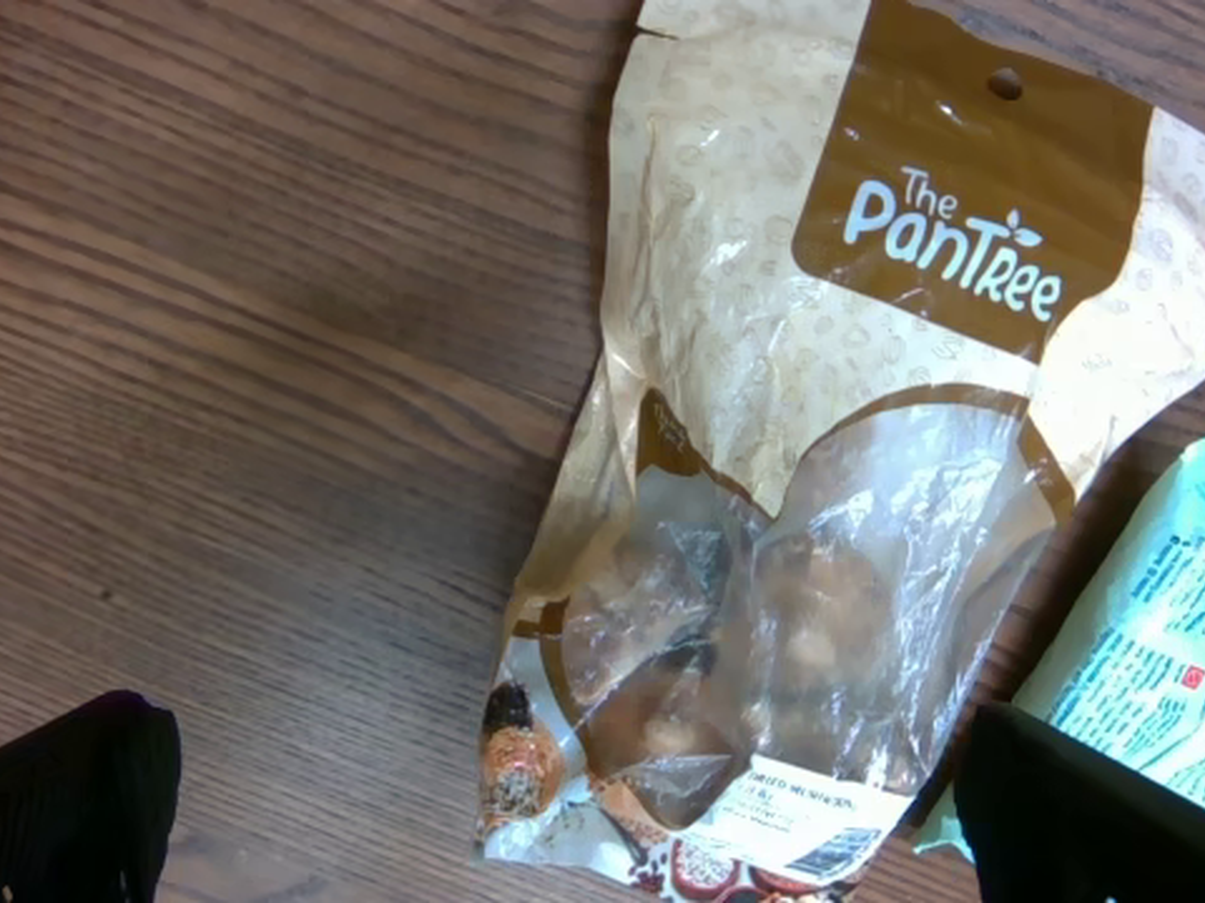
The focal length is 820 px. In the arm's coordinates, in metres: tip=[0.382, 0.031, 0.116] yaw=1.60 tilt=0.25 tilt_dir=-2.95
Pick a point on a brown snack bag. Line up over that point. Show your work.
Brown snack bag: pixel (937, 259)
Where the gripper would land: (567, 495)
Offset right in the picture ≈ 0.074 m
Offset up in the picture ≈ 0.058 m
Picture right, in the arm's axes = (cos(yaw), sin(yaw)) = (cos(1.60), sin(1.60)) = (-0.029, 1.000)
Picture up, in the arm's axes = (-sin(yaw), cos(yaw)) = (-1.000, -0.029)
Move = offset right × picture right + offset up × picture up = 0.074 × (-0.029, 1.000) + 0.058 × (-1.000, -0.029) = (-0.060, 0.072) m
Target = tip + move = (0.382, 0.031) + (-0.060, 0.072) = (0.322, 0.103) m
Distance to move = √((-0.060)² + 0.072²) = 0.094 m
Lined up before moving (within 0.02 m)? 0.094 ≥ 0.02, so no
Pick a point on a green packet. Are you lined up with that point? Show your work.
Green packet: pixel (1193, 673)
Where the gripper would land: (567, 495)
Offset right in the picture ≈ 0.149 m
Offset up in the picture ≈ -0.036 m
Picture right, in the arm's axes = (cos(yaw), sin(yaw)) = (cos(1.60), sin(1.60)) = (-0.029, 1.000)
Picture up, in the arm's axes = (-sin(yaw), cos(yaw)) = (-1.000, -0.029)
Move = offset right × picture right + offset up × picture up = 0.149 × (-0.029, 1.000) + (-0.036) × (-1.000, -0.029) = (0.032, 0.150) m
Target = tip + move = (0.382, 0.031) + (0.032, 0.150) = (0.414, 0.181) m
Distance to move = √(0.032² + 0.150²) = 0.153 m
Lined up (within 0.02 m)? 0.153 ≥ 0.02, so no
